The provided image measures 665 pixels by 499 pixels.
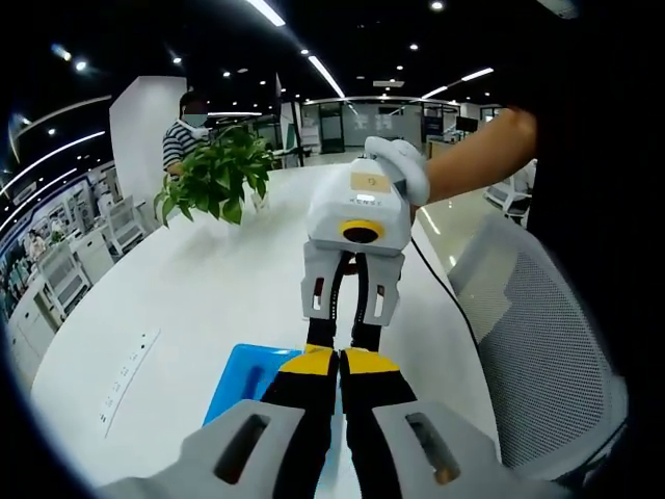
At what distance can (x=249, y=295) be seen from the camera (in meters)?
0.408

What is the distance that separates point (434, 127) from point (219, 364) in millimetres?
6588

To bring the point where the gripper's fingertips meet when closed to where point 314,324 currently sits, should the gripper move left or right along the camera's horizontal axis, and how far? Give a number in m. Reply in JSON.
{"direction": "left", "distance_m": 0.022}

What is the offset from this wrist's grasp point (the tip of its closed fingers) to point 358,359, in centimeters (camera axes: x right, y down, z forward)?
(0.7, -0.6, -2.0)

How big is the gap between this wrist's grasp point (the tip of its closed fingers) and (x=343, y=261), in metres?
0.086

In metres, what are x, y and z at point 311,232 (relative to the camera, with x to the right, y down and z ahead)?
(-0.018, -0.013, 0.155)

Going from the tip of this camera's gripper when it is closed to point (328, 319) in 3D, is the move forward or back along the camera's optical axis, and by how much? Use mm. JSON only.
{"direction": "forward", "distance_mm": 53}

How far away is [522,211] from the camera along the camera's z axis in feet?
5.096

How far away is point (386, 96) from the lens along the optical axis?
188.45 inches

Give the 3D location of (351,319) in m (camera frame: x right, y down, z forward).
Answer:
(0.024, 0.113, 0.344)

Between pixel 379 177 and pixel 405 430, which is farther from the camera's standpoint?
pixel 379 177

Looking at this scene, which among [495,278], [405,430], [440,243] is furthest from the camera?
[440,243]

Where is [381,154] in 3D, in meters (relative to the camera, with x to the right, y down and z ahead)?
(0.031, -0.066, 0.140)

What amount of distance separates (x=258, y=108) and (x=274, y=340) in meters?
5.760

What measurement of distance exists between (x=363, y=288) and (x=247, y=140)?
0.597 meters

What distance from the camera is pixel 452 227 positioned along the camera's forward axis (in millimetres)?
2357

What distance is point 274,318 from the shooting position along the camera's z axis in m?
0.356

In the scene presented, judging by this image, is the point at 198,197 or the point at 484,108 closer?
the point at 198,197

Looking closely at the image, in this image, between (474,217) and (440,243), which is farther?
(474,217)

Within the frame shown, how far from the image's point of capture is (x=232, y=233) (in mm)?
677

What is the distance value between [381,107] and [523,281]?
6.217 m

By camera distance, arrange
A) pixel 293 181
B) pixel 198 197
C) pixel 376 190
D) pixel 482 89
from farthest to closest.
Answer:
pixel 482 89 > pixel 293 181 > pixel 198 197 > pixel 376 190

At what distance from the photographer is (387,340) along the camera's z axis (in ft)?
0.987

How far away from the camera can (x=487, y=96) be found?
386.4cm

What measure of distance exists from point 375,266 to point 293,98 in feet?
20.108

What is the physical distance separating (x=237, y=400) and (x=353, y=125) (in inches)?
248.91

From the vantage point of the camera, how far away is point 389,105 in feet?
16.147
